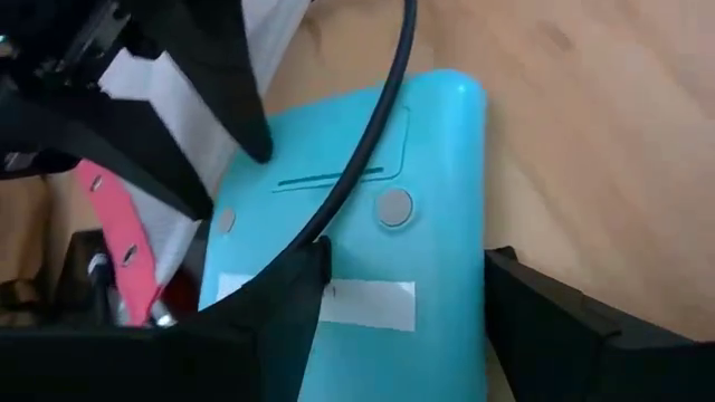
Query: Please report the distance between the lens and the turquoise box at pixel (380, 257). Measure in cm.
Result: 9.6 centimetres
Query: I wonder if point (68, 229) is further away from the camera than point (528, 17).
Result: Yep
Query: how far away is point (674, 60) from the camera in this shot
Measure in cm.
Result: 8.3 centimetres
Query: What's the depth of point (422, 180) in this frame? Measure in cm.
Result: 9.5 centimetres
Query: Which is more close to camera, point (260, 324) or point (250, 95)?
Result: Point (260, 324)
